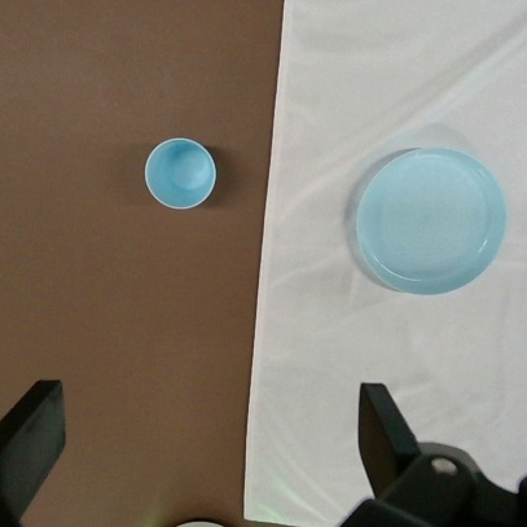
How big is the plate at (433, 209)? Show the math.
Physical span ~ 18.5 cm
Opposite edges: (356, 220), (505, 220)
Span in the image = 505 - 356 = 149 px
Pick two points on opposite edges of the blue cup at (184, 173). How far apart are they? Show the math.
Physical span ~ 8.5 cm
Opposite edges: (145, 173), (215, 173)
Span in the image = 215 - 145 = 70 px
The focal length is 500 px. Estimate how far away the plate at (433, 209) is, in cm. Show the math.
Depth = focal length * physical span / span in the image = 500 * 18.5 / 149 = 62.1 cm
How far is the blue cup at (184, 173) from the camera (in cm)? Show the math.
Depth = focal length * physical span / span in the image = 500 * 8.5 / 70 = 60.7 cm
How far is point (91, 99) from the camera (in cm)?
61.4
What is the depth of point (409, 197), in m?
0.62
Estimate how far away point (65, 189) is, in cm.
63.3
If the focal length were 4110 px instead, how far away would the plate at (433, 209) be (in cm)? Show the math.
Depth = focal length * physical span / span in the image = 4110 * 18.5 / 149 = 510.3 cm
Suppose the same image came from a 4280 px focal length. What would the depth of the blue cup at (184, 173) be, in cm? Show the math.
Depth = focal length * physical span / span in the image = 4280 * 8.5 / 70 = 519.7 cm
